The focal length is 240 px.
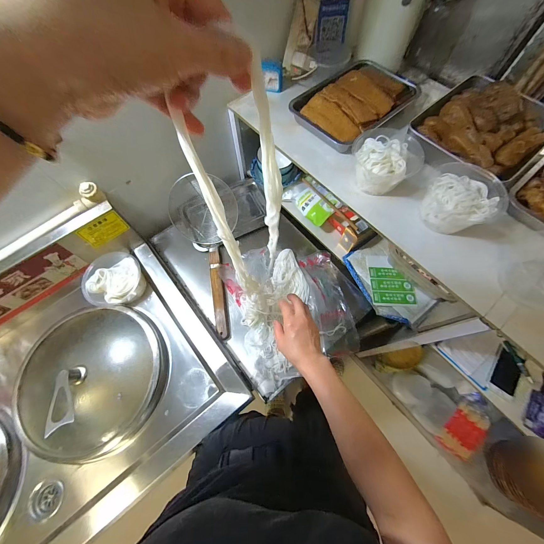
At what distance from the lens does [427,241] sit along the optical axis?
1.707 ft

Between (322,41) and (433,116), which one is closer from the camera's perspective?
(433,116)

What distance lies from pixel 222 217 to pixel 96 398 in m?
0.52

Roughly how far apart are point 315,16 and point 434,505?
2396 mm

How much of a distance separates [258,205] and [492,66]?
2.267 ft

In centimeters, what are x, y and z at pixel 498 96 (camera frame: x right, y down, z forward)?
(51.6, -39.9, 55.2)

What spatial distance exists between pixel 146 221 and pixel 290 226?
1.529 feet

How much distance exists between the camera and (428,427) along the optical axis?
3.296ft

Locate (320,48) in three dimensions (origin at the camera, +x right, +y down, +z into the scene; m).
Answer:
(0.135, -0.626, 0.679)

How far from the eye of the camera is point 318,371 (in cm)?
39.0

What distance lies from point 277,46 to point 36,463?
48.47 inches

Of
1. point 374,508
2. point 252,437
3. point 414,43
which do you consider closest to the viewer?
point 374,508

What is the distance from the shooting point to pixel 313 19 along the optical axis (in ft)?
2.04

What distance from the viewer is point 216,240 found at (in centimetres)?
78.9

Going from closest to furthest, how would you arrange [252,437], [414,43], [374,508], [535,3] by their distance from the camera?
1. [374,508]
2. [252,437]
3. [535,3]
4. [414,43]

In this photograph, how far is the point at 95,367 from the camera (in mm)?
539

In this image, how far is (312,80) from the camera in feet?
2.30

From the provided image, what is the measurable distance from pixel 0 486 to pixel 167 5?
2.716ft

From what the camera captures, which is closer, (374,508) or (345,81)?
(374,508)

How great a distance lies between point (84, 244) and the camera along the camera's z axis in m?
0.59

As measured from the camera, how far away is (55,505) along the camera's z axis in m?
0.50

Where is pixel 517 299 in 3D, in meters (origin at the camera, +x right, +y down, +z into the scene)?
(0.446, 0.051, 0.441)
